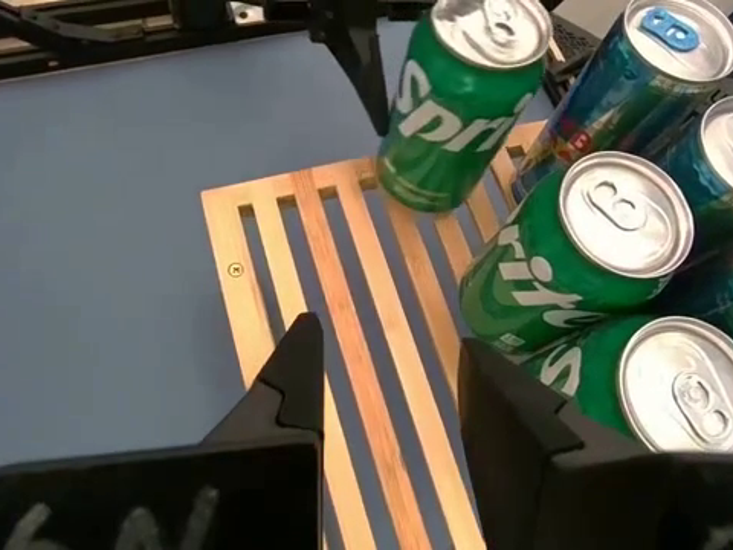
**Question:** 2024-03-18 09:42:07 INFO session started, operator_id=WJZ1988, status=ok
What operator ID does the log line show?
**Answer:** WJZ1988

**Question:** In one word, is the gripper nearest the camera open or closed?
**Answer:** Open

**Question:** How far does the green can at pixel (461, 100) sit from point (57, 313)?
**Answer:** 0.386m

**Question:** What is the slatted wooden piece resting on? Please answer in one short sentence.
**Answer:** It is resting on a flat blue-grey surface.

**Question:** Camera distance of the green can at pixel (461, 100)?
**Answer:** 0.215m

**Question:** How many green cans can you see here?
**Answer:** Three green cans

**Question:** Distance of the slats at pixel (330, 306) from the lens?
**Answer:** 0.292m

